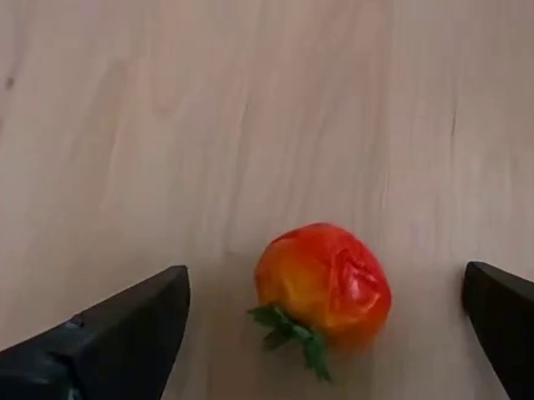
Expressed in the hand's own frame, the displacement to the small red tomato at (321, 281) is 0.003m left, 0.009m up and 0.015m back.
